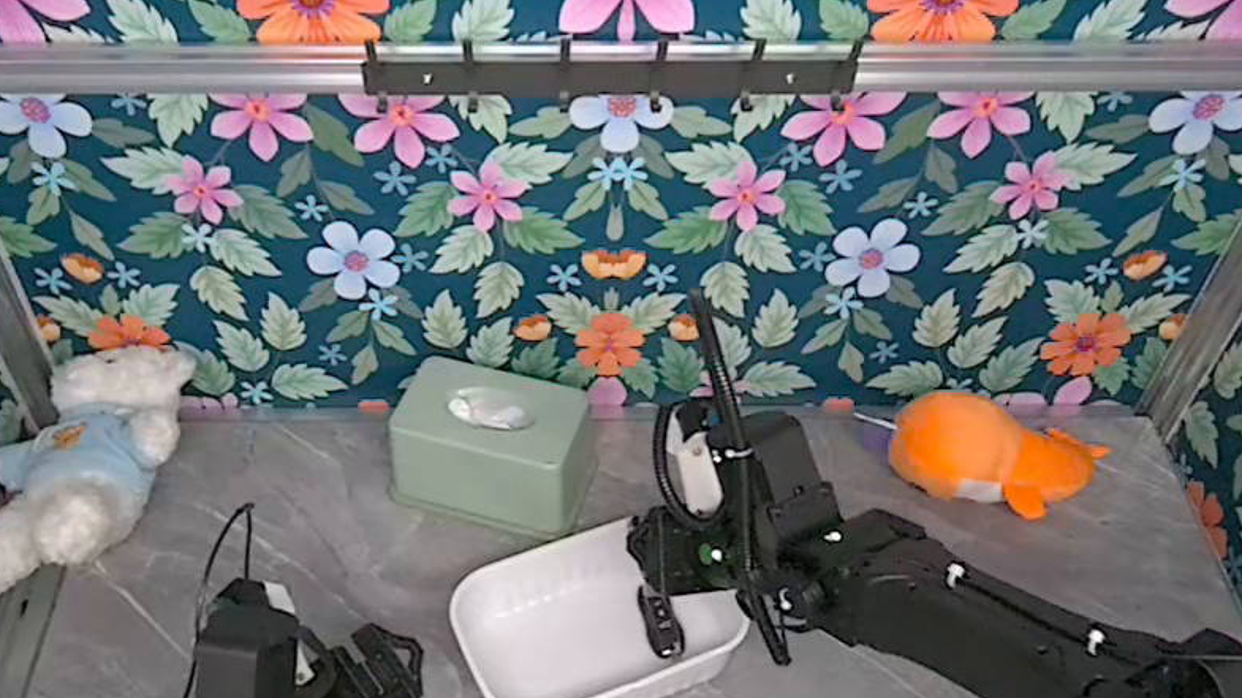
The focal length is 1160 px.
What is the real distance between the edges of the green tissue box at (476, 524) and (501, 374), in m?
0.15
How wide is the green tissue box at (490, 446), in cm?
19.7
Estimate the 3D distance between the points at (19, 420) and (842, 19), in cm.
89.6
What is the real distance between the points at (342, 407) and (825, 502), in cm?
63.9
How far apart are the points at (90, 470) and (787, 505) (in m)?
0.66
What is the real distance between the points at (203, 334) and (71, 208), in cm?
17.4
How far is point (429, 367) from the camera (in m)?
1.15
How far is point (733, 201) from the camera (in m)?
1.07
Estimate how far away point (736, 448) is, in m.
0.74
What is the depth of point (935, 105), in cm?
99.8
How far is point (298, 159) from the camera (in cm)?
103.6
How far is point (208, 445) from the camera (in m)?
1.21
